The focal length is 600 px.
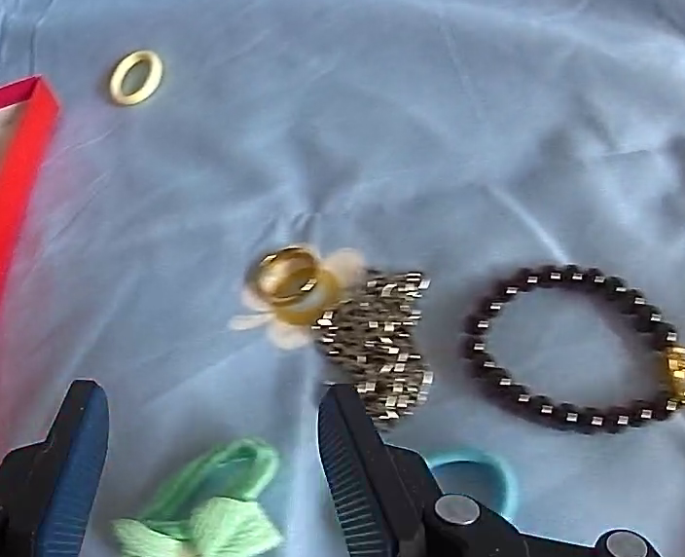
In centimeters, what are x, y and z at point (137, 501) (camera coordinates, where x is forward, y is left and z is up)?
(17.2, 6.1, -7.2)

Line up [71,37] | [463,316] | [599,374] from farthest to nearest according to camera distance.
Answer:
1. [71,37]
2. [463,316]
3. [599,374]

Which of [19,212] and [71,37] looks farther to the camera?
[71,37]

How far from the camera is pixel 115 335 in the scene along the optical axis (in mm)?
218

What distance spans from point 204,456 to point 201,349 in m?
0.046

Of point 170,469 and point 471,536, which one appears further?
point 170,469

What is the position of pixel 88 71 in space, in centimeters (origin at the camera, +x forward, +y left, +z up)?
(34.8, 16.2, 13.5)

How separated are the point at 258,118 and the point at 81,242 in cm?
10.2

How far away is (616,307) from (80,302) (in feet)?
0.674

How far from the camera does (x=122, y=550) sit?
161 mm

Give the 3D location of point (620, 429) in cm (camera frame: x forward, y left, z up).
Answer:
(15.3, -8.0, -4.2)

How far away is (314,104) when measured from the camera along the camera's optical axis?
267 millimetres

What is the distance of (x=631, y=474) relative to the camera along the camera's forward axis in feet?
0.473

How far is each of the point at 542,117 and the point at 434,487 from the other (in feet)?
0.582

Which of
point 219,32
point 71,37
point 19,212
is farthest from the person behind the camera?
point 71,37

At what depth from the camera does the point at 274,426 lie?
18.3 cm

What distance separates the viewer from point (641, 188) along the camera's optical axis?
198mm

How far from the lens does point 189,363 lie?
0.668ft

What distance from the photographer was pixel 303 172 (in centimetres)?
24.7

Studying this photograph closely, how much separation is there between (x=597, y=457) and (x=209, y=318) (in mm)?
141

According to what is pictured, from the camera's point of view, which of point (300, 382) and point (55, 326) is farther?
point (55, 326)

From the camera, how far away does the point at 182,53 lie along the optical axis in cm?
32.0

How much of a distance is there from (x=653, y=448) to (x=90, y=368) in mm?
194
